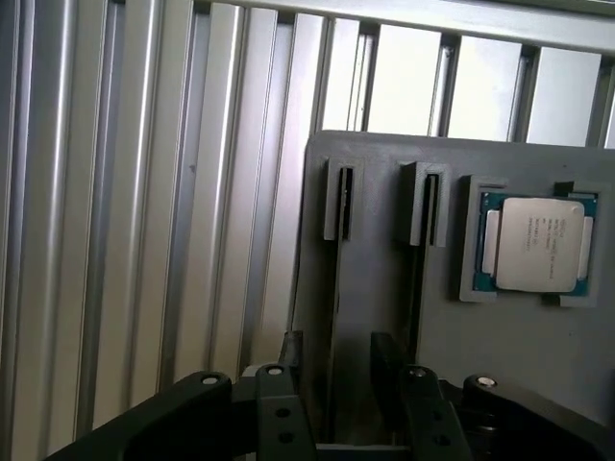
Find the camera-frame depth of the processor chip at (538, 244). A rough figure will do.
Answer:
0.17 m.
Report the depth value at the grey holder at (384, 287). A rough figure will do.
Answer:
0.18 m.
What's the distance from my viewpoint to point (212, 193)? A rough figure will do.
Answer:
0.18 m.
